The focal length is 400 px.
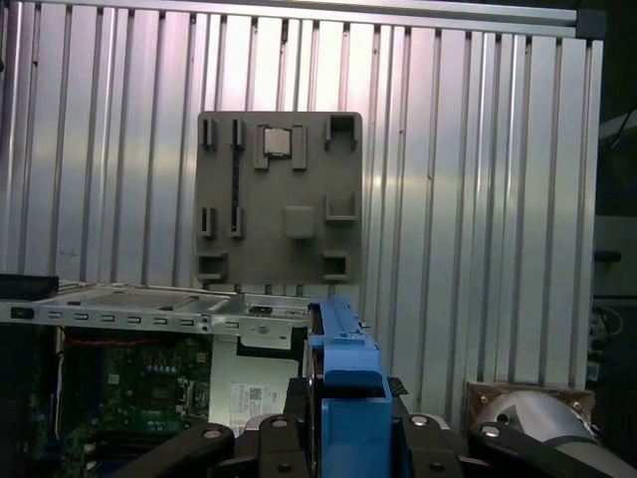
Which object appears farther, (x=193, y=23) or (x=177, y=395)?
(x=193, y=23)

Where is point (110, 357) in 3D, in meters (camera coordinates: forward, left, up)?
(0.483, 0.254, -0.138)

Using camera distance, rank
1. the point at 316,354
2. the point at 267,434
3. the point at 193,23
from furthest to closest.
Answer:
the point at 193,23
the point at 316,354
the point at 267,434

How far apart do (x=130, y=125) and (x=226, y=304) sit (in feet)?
0.913

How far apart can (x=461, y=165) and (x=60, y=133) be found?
0.521 m

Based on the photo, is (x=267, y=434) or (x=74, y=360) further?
(x=74, y=360)

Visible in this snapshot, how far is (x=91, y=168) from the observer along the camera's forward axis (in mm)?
506

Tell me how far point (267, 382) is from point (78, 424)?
0.265 meters

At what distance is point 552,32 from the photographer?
50.9 centimetres

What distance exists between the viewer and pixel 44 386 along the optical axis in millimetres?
478

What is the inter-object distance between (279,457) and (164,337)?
285 mm

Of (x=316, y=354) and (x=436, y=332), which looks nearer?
(x=316, y=354)

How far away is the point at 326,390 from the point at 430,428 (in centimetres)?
3.3

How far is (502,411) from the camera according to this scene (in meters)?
0.472

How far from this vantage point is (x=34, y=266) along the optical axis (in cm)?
50.0

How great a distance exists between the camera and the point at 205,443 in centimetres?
10.2

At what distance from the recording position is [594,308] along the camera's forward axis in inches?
51.27

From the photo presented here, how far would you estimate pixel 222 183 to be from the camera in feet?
1.623

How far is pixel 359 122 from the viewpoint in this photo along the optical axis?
0.483 meters

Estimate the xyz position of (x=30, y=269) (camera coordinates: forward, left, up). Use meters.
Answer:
(0.500, 0.368, -0.031)

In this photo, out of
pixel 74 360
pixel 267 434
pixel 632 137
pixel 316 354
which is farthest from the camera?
pixel 632 137

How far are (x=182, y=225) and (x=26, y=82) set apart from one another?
0.899 feet

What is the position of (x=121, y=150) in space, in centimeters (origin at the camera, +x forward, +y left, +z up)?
(50.7, 25.2, 12.2)
